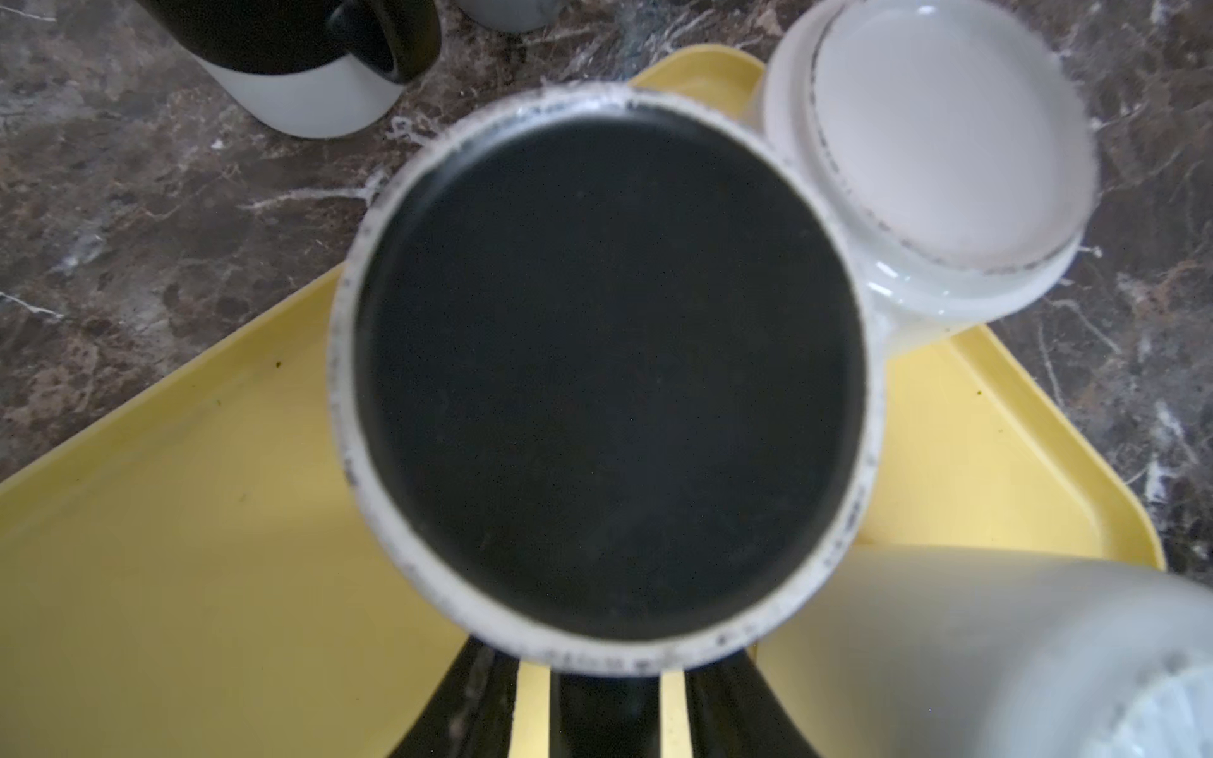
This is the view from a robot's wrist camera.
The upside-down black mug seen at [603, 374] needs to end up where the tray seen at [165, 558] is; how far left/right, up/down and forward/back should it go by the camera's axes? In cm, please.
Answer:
13.4 cm left, 5.2 cm down, 7.0 cm forward
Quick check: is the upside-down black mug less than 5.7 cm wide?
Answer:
no
